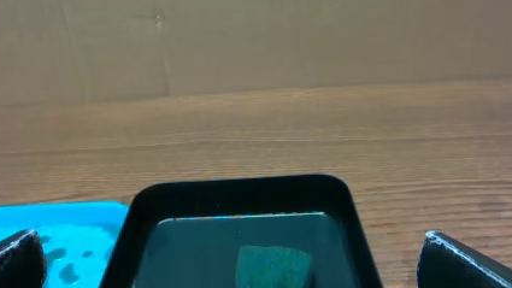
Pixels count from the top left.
How far away along the pointing direction is the green sponge from the gripper fingertips in centimetres? Answer in a sentence.
Answer:
To be level with the green sponge, the gripper must still advance 14.9 centimetres.
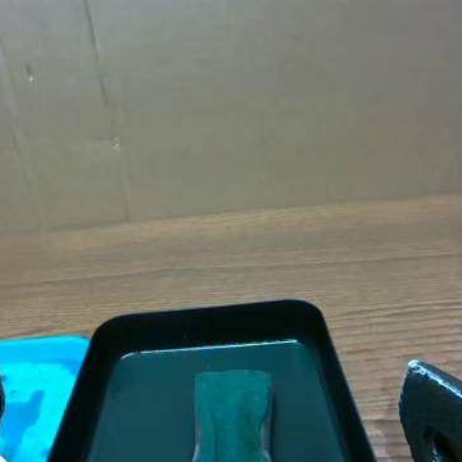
How far away along the pointing direction is the green sponge from the gripper fingertips in centimetres? Answer in a sentence.
Answer:
To be level with the green sponge, the gripper must still advance 14.0 centimetres.
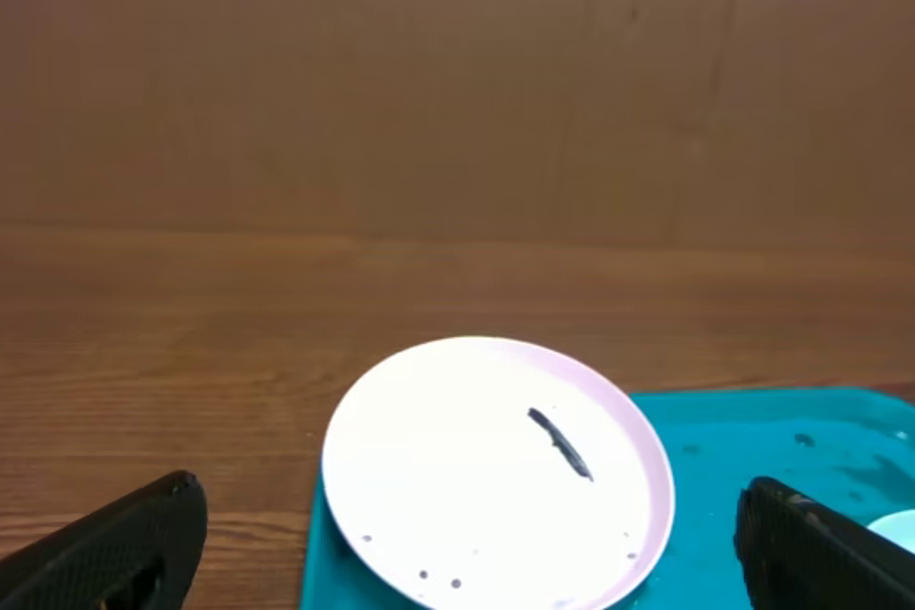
How far away along the pointing direction is the tray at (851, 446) from the gripper fingertips in centimetres? Answer in a sentence.
Answer:
To be level with the tray, the gripper must still advance 21.2 centimetres.
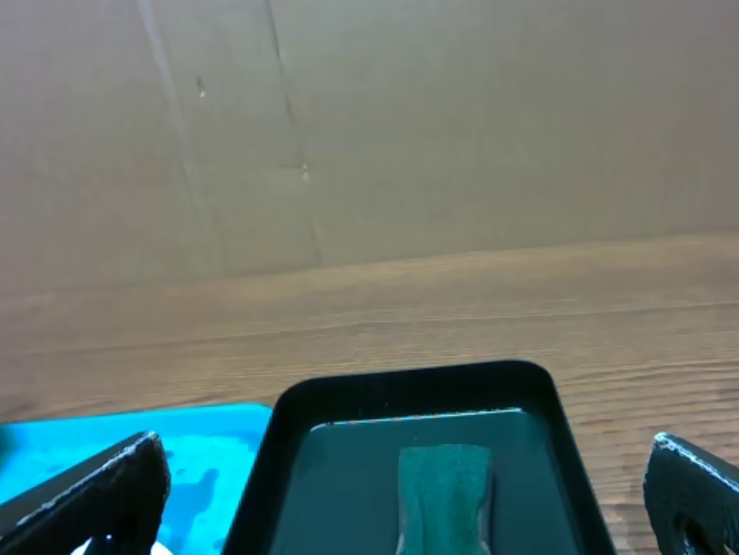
How far away along the pointing direction is the green sponge from the gripper fingertips in centimetres? Answer in a sentence.
Answer:
To be level with the green sponge, the gripper must still advance 14.0 centimetres.
